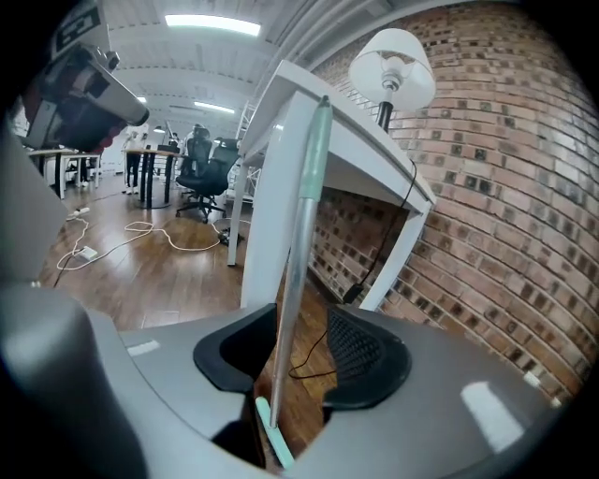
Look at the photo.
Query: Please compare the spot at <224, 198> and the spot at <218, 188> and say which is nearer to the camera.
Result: The spot at <218, 188>.
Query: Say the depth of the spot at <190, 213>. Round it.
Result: 159 cm.
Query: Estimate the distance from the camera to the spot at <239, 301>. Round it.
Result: 69 cm.
